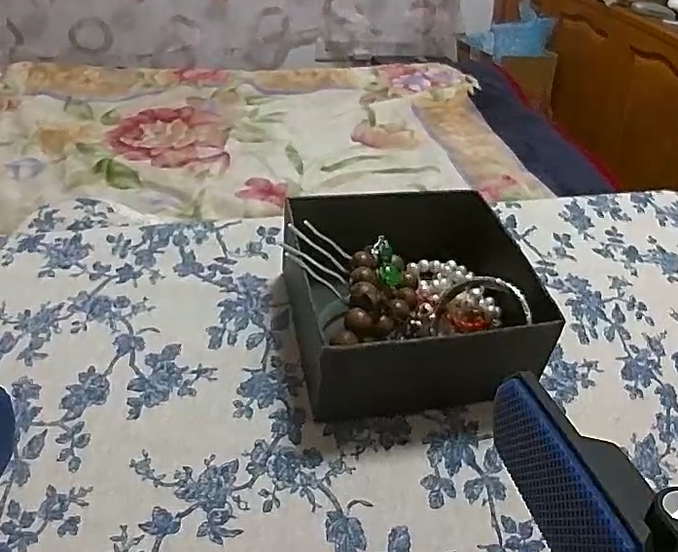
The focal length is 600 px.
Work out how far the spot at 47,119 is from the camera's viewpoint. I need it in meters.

1.136 meters

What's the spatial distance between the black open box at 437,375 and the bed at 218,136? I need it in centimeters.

98.4 centimeters

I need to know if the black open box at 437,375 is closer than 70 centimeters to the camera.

Yes

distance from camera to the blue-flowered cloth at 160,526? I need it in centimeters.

24.6 centimeters

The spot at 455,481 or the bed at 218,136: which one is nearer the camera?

The spot at 455,481

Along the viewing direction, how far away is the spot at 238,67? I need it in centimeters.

213.7 centimeters

